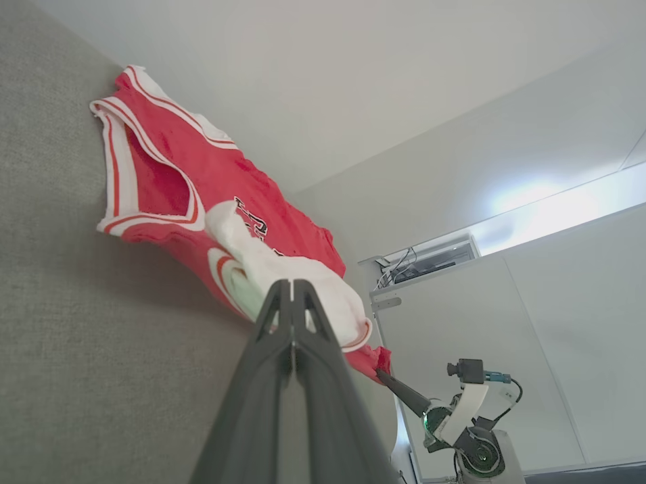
Operator: Need depth of the point at (145, 443) from the camera. Use mm. Number only.
Robot: 184
Operator: Does the point at (205, 296) lie farther from the camera than the point at (145, 345)?
Robot: Yes
Operator: Okay, how far behind the point at (3, 306) does the point at (136, 354) sit, in mm? Number only.
Robot: 53
Operator: Which is the far one, the point at (100, 388) or the point at (42, 403)?
Robot: point at (100, 388)
